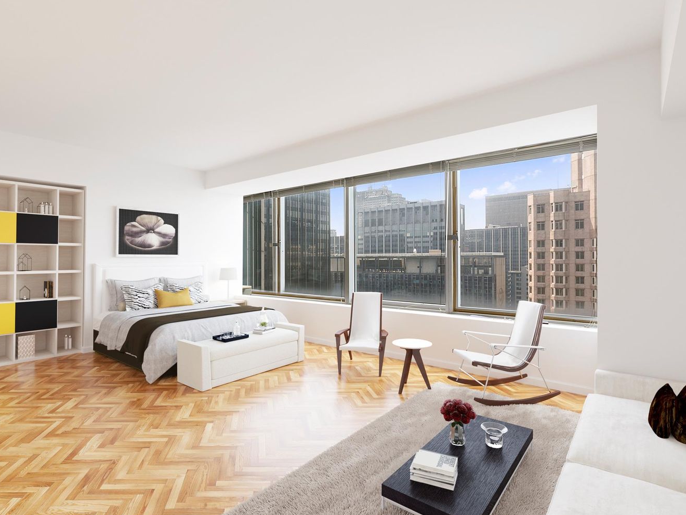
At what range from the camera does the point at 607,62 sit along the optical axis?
3157 millimetres

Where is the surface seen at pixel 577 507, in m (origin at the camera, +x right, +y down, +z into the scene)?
(0.93, 0.99, 1.56)

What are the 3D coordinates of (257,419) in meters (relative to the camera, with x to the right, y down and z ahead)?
(-0.72, 1.37, 3.29)

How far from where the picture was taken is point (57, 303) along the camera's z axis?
18.4ft

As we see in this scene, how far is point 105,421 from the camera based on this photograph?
3262 mm

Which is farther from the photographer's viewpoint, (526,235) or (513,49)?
(526,235)

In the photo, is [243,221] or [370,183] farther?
[243,221]

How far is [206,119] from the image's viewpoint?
14.6ft

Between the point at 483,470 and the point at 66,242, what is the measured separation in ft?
20.3

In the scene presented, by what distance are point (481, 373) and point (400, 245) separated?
6.67ft

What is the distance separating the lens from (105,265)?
19.1 ft

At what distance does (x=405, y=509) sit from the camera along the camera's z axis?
1856 mm

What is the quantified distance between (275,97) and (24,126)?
330cm

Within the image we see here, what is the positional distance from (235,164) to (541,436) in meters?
5.63

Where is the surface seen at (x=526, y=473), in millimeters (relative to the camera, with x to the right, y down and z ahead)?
(1140, 1338, 2435)

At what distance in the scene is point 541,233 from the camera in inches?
173

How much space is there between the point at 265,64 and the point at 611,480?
3472mm

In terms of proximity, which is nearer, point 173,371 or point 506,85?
point 506,85

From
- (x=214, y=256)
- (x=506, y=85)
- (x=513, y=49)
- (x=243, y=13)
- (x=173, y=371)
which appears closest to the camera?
(x=243, y=13)

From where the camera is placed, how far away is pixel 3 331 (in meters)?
4.84

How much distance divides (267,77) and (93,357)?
4452mm

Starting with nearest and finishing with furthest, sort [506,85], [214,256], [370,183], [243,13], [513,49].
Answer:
[243,13], [513,49], [506,85], [370,183], [214,256]

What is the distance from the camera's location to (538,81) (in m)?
3.48
